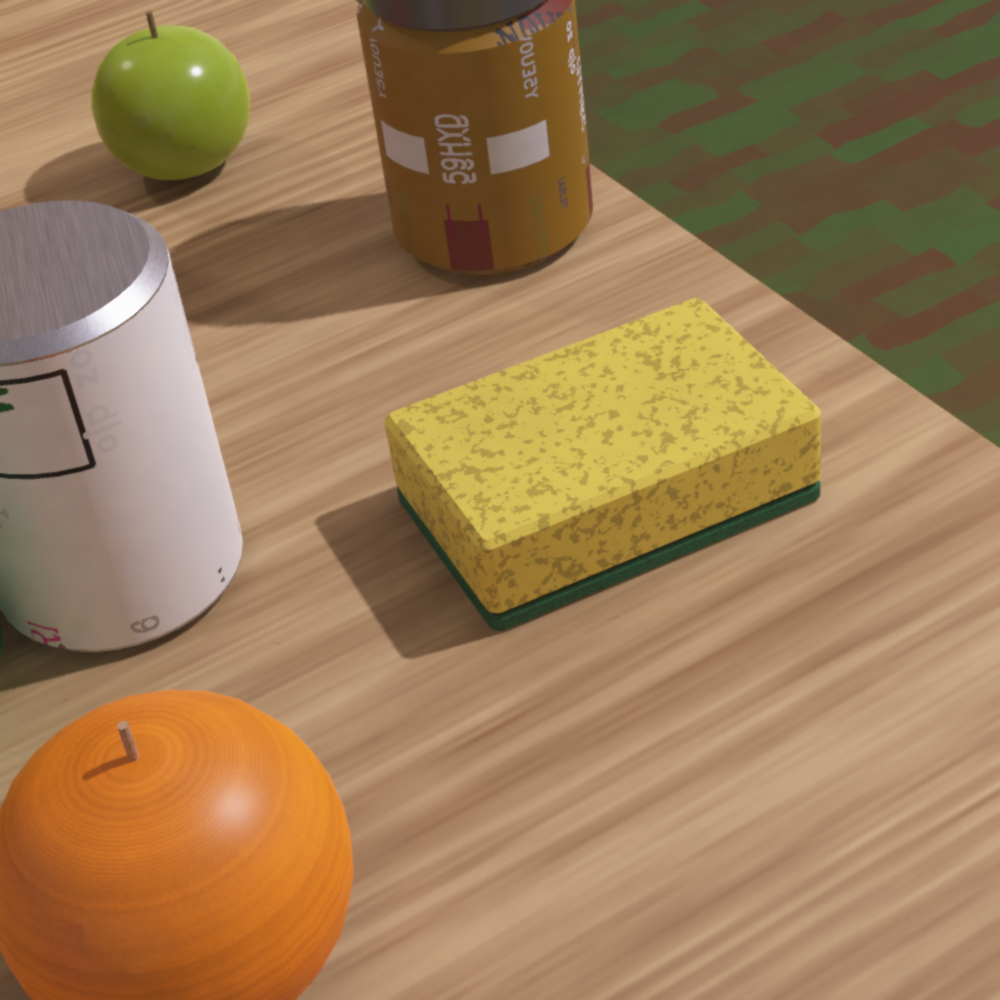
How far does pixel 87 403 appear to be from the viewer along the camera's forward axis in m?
0.492

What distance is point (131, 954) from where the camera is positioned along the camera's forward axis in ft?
1.306

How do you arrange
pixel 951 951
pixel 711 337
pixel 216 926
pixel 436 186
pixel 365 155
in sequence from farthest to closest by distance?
pixel 365 155
pixel 436 186
pixel 711 337
pixel 951 951
pixel 216 926

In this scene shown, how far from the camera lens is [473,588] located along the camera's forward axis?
1.773 feet

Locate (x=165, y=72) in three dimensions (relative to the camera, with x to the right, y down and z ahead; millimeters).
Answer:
(-124, -159, 712)

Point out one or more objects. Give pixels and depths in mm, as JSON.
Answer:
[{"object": "sponge", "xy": [603, 460], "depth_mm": 539}]

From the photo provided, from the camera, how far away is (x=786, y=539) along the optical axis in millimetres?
556

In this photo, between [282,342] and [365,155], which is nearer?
[282,342]

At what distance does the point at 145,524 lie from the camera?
1.715ft

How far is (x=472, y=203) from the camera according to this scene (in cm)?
65.1

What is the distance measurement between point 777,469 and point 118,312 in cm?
19.2

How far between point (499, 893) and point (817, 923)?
3.03 inches

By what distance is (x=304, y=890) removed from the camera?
413mm

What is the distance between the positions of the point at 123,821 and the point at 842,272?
191.5cm

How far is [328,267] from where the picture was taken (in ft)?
2.270

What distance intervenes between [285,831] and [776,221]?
1992 mm

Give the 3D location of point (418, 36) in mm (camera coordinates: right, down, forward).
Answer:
(-26, -149, 618)
